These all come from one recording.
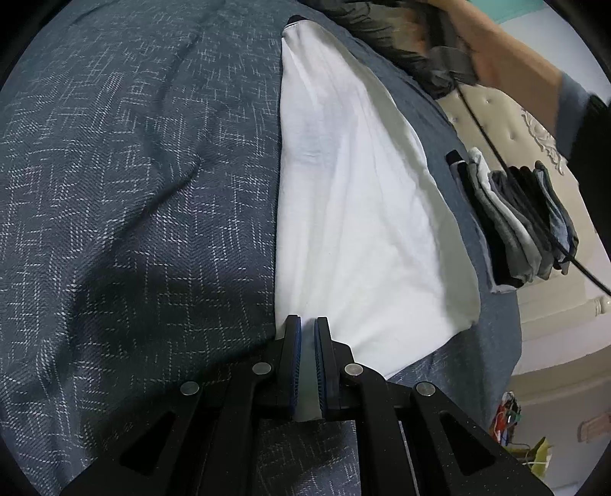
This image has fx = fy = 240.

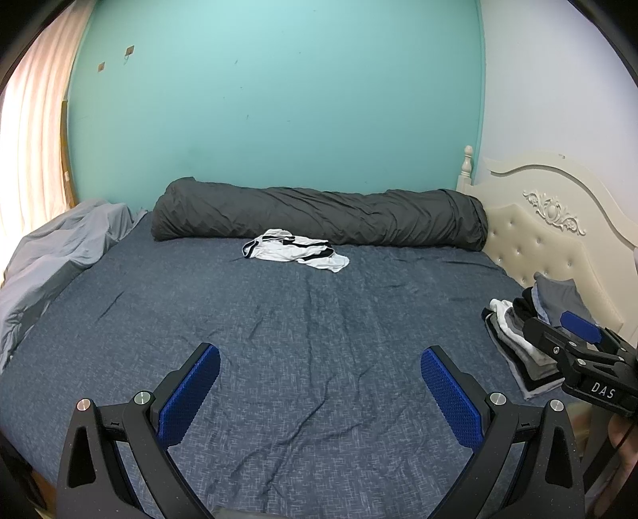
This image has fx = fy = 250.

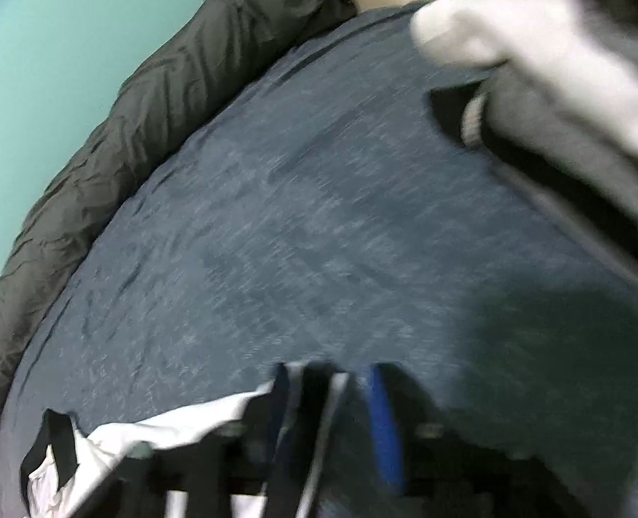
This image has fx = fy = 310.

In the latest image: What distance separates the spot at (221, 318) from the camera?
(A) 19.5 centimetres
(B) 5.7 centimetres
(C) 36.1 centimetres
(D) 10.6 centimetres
A
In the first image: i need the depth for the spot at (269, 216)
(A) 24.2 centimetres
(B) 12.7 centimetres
B
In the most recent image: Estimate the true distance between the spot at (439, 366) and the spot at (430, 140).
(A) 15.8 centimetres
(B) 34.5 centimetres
A
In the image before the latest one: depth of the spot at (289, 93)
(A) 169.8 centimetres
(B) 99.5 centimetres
B
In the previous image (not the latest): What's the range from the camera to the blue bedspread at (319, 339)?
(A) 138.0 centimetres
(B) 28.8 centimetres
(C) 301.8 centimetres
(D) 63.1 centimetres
D
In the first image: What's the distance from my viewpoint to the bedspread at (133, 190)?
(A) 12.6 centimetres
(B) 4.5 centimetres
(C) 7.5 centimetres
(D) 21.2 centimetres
C
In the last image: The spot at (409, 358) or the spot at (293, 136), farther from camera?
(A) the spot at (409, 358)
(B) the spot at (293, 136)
B
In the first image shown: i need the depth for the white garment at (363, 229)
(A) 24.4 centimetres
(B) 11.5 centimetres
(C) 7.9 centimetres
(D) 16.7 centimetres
D
